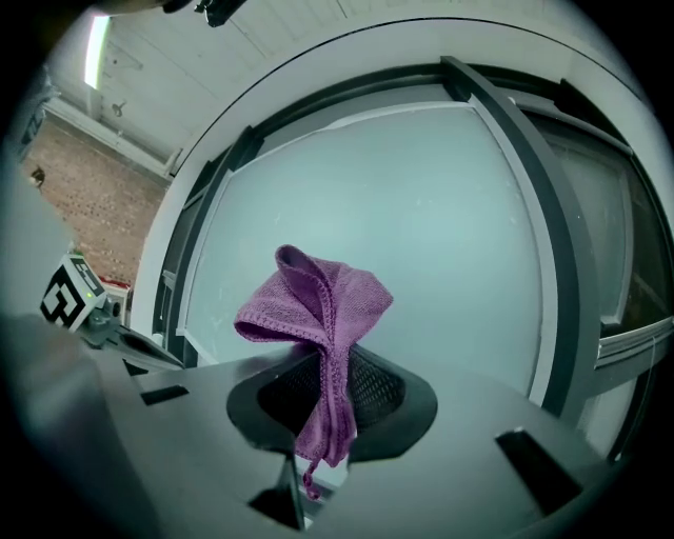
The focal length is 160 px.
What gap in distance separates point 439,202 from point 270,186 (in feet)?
2.407

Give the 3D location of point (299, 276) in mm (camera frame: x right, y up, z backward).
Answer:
(-24, -6, -98)

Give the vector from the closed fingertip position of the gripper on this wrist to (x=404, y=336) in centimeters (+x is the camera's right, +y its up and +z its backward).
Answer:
(15.6, -10.0, -21.2)

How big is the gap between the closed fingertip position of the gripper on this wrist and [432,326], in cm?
29.6

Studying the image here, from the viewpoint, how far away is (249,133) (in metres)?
1.133

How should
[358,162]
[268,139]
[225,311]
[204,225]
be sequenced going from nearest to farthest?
[358,162] → [225,311] → [204,225] → [268,139]

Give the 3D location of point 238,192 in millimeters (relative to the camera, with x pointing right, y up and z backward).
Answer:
(-641, 487, -880)

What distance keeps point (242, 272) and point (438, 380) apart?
0.743 metres

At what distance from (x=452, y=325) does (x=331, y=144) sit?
0.793 meters

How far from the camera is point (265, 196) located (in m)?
0.697

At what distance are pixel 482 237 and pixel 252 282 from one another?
73.7 centimetres

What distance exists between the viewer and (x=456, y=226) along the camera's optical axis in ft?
1.072

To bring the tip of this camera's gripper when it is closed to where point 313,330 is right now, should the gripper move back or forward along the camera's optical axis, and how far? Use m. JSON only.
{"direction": "back", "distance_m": 0.020}

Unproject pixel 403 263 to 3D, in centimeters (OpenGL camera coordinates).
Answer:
(15.8, 0.8, -36.1)

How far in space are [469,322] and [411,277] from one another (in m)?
0.163

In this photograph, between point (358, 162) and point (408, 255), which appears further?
point (358, 162)

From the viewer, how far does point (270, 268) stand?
541 mm

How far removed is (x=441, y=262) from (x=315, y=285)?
0.340 meters

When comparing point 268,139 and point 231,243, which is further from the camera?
point 268,139

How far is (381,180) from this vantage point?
1.466ft

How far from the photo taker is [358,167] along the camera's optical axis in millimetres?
501

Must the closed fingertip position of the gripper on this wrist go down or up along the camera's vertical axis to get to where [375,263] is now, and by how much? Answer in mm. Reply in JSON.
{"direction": "up", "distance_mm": 61}

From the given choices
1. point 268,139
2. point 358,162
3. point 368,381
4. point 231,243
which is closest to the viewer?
point 368,381

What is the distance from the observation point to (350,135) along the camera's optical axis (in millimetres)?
576

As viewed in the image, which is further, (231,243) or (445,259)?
(231,243)

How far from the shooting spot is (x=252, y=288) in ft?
1.836

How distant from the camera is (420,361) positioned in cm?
29.0
